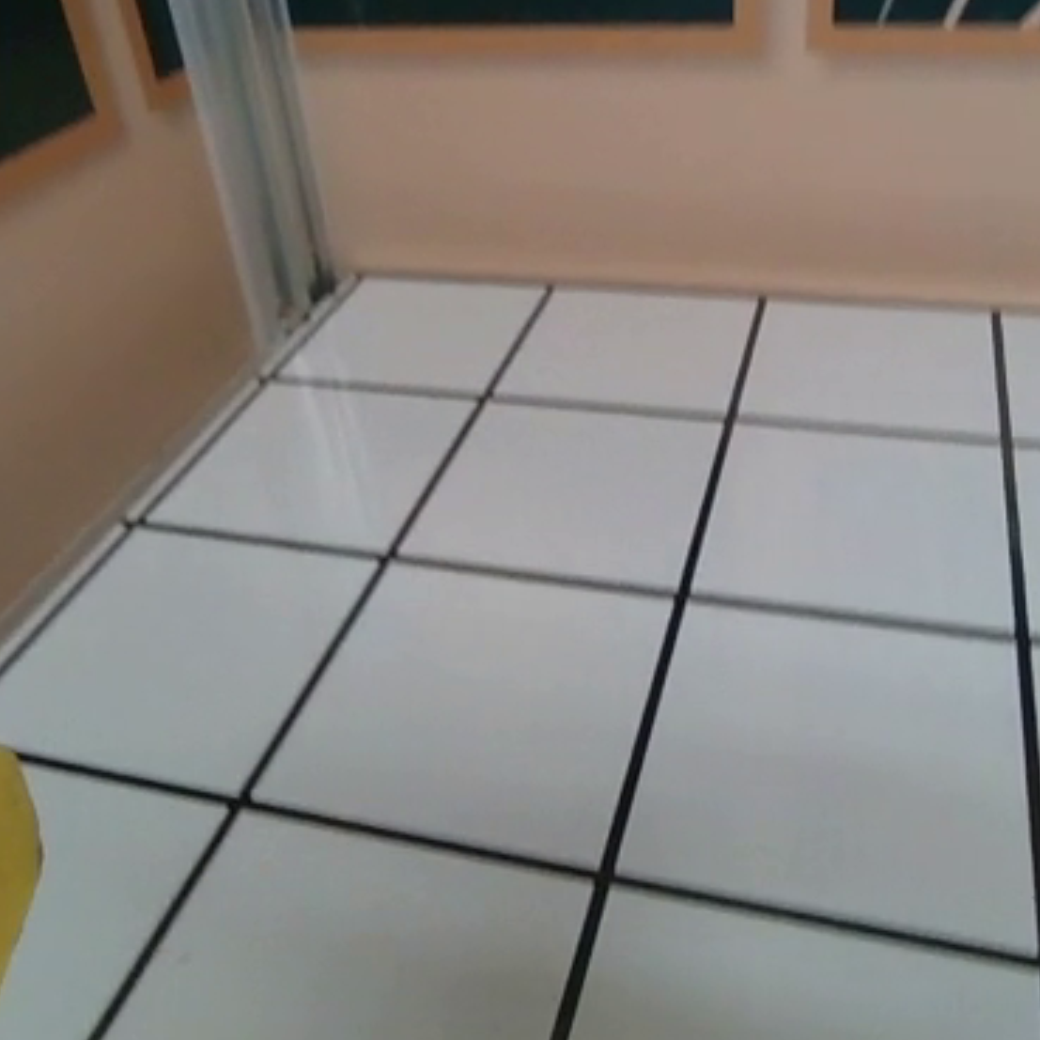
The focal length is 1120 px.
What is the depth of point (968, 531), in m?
0.362
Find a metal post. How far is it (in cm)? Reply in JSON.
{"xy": [238, 26], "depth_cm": 52.5}
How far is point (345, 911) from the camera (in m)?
0.264
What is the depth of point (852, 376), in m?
0.445
